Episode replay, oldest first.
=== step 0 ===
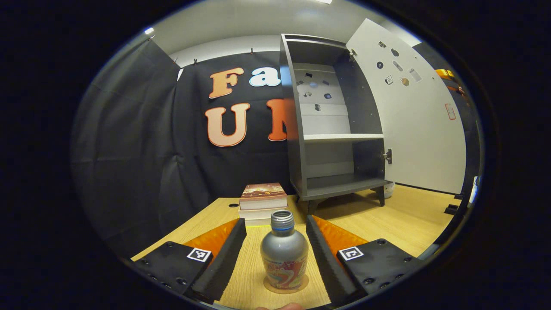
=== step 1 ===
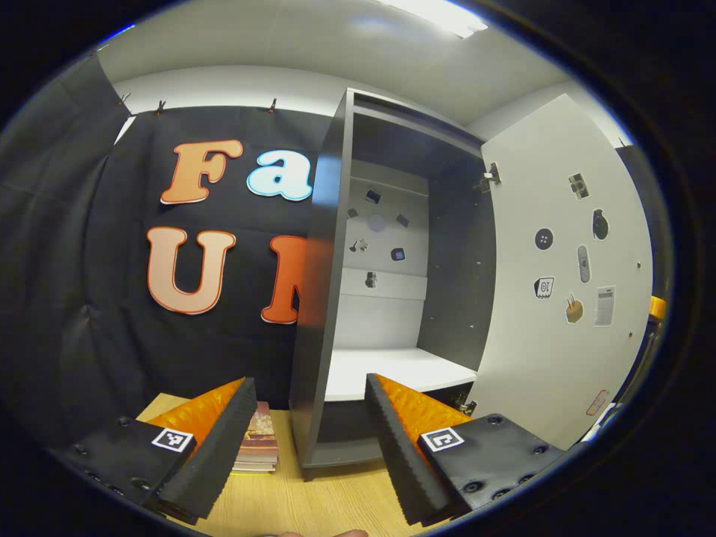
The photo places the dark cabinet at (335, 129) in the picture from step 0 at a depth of 703 mm.
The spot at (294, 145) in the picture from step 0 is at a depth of 531 mm.
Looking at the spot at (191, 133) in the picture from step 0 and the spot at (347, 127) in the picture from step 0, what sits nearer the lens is the spot at (347, 127) in the picture from step 0.
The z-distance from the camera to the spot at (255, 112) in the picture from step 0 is 848 mm.
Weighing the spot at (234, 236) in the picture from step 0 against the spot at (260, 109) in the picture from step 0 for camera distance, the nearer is the spot at (234, 236) in the picture from step 0.
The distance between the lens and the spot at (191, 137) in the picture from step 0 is 878 mm.
